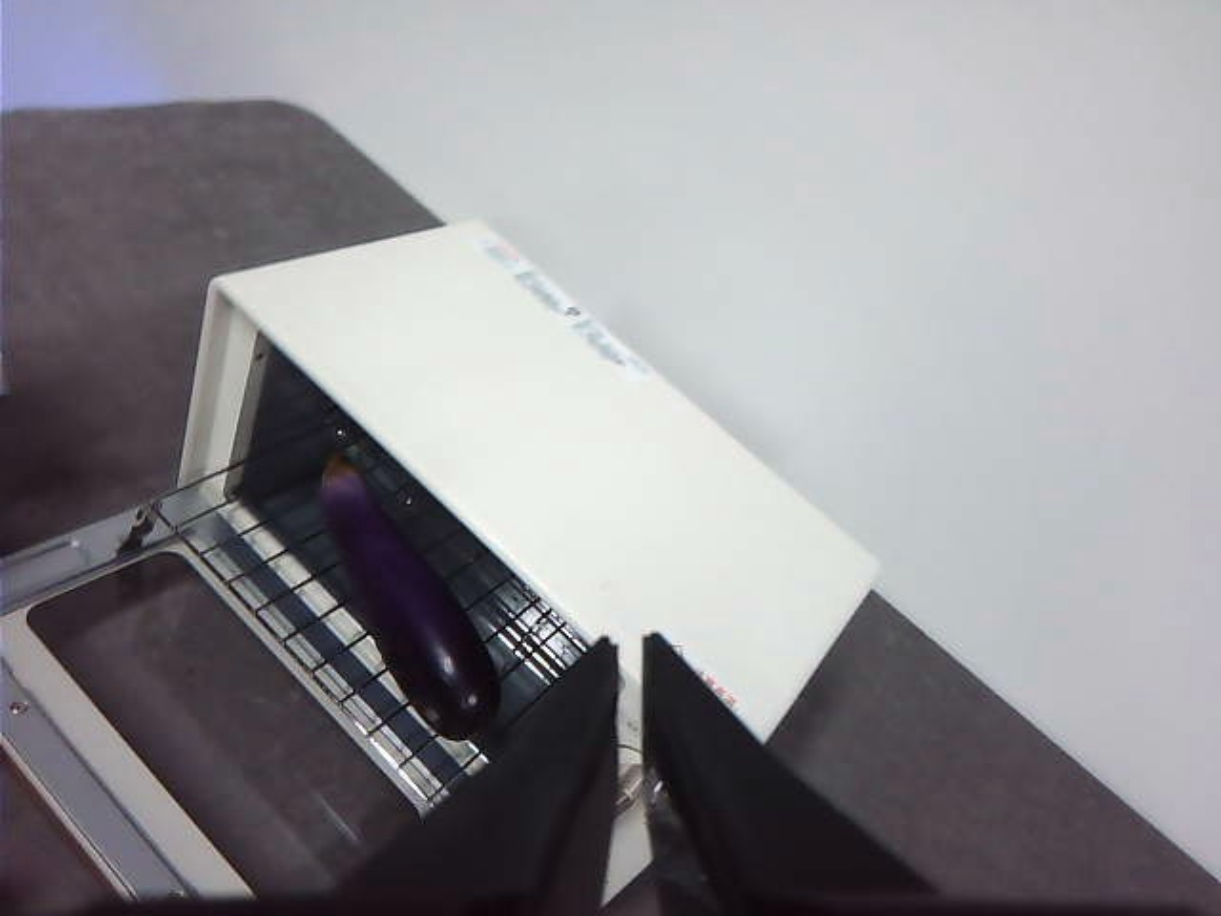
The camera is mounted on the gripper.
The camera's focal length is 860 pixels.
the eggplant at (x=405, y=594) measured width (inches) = 1.9
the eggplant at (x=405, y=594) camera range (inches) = 18.4
